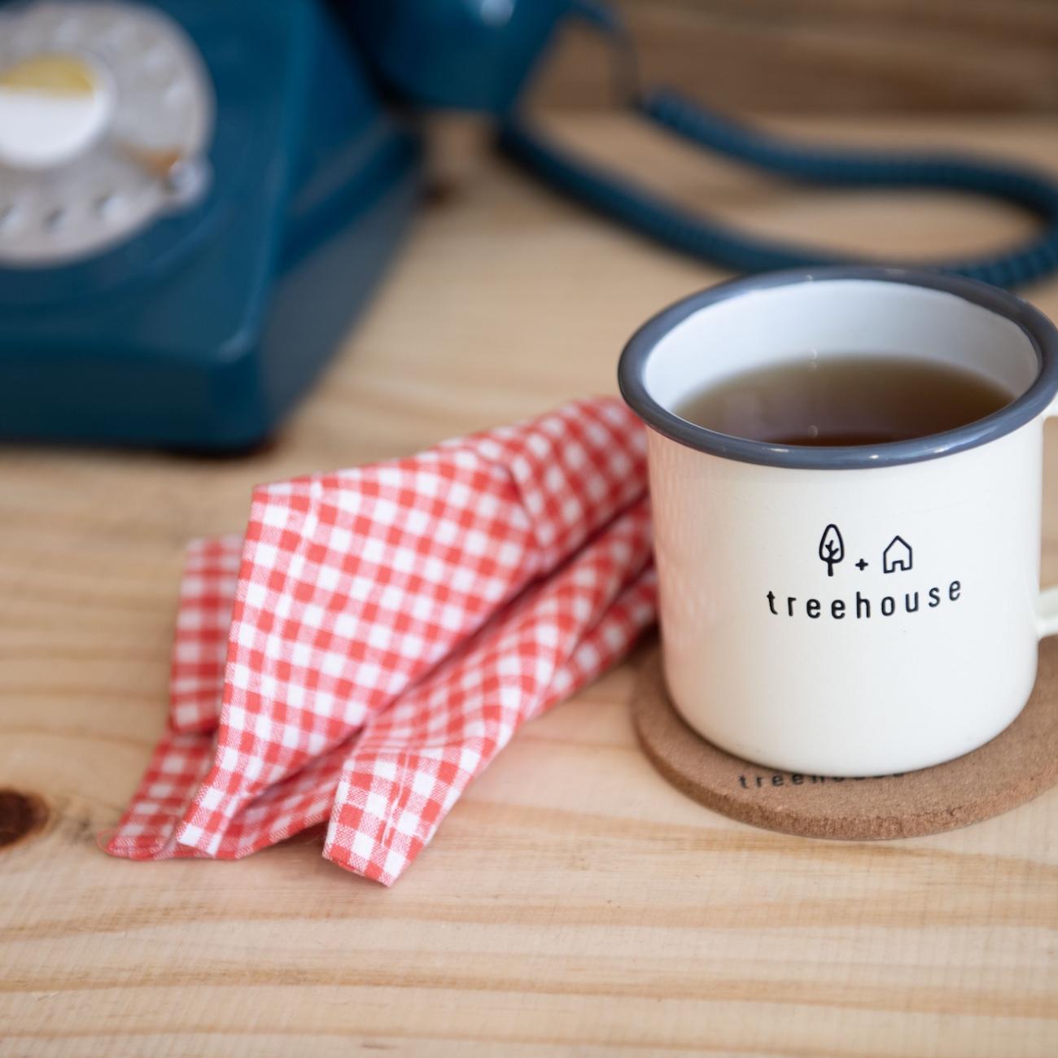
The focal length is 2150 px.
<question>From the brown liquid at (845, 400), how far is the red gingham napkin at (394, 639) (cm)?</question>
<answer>Straight line: 10.4 cm.</answer>
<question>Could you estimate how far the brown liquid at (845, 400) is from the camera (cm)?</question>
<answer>That's 43.0 cm.</answer>
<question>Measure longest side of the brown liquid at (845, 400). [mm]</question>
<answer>around 67 mm</answer>
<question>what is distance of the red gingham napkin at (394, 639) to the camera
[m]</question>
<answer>That's 0.441 m.</answer>
